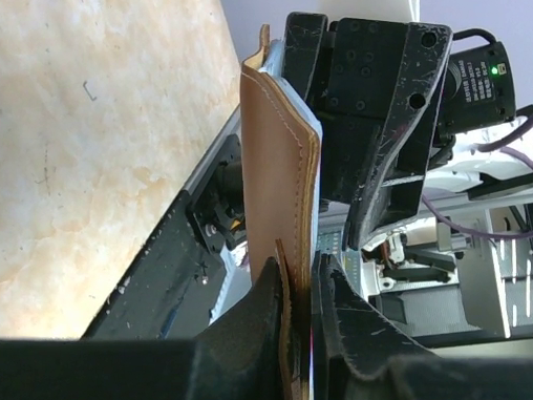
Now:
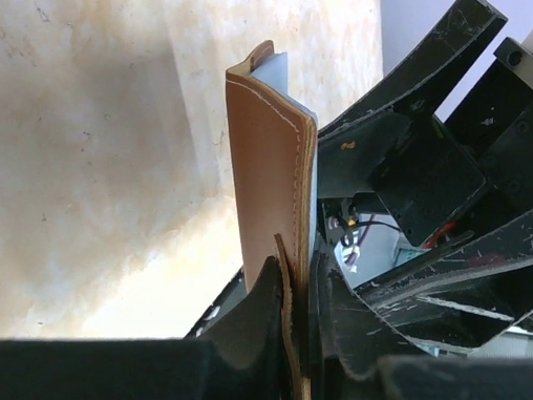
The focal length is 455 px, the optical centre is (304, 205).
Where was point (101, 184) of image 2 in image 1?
out of view
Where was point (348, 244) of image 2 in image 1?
[236, 246]
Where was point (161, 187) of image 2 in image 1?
out of view
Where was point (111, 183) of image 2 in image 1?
out of view
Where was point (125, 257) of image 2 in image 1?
out of view
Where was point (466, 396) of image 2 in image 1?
on the gripper
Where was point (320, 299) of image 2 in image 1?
on the gripper
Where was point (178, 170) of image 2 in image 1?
out of view
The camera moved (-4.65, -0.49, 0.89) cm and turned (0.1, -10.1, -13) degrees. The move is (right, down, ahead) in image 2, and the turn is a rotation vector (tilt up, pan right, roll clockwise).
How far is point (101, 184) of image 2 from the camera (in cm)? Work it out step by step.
In image 1: out of view, so can't triangulate
Depth ≈ 19.8 cm
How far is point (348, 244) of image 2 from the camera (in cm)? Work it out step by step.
In image 1: (236, 246)
Lens distortion: small
Corrected for the turn = (236, 246) rotated by (-0.1, 10.1, 13) degrees = (309, 239)
Parallax in x = 309 − 348 = -39 px
Pixels from centre = 309 − 304 = 5 px
Depth = (focal length × move right − pixels from centre × move ahead) / parallax = (455 × (-4.65) − 5 × 0.89) / (-39) = (-2115.75 − 4.45) / (-39) = -2120.2 / (-39) = 54.4 cm
